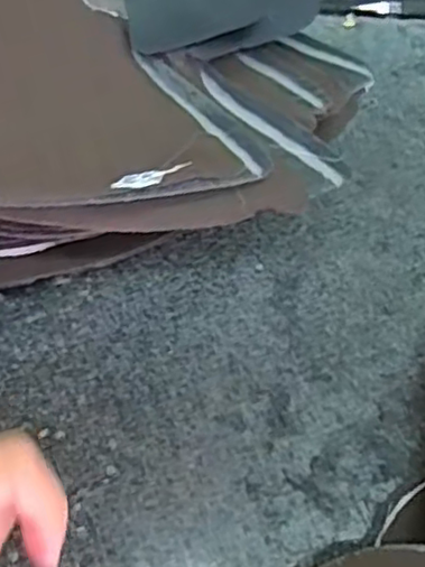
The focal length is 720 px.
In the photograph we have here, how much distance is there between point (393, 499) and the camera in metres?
0.295

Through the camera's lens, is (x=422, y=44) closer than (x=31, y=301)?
No

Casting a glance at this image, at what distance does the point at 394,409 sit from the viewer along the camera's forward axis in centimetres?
30.7

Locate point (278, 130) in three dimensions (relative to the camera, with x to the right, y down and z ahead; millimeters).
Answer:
(22, -52, 243)

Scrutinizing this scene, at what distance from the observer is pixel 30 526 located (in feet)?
0.746

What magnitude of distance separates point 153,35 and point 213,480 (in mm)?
168

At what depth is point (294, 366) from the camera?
306 mm

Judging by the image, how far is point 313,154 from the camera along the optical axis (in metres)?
0.243

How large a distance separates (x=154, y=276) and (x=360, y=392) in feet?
0.318

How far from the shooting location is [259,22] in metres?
0.248

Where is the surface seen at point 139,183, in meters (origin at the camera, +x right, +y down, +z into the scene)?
(-0.023, -0.031, 0.219)

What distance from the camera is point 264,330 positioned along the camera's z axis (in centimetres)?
30.8

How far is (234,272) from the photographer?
0.314m

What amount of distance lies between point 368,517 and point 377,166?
0.498ft

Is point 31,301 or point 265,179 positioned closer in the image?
point 265,179

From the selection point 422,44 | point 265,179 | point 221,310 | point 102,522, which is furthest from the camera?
point 422,44

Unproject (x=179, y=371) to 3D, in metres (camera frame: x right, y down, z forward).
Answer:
(-0.014, 0.035, 0.298)

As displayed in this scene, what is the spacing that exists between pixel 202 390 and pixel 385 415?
7.5 cm

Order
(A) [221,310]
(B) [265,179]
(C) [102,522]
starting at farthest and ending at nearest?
(A) [221,310] → (C) [102,522] → (B) [265,179]

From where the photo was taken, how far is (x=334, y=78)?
0.265 meters

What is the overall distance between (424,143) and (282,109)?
12.5cm

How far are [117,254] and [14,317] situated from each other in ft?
0.178
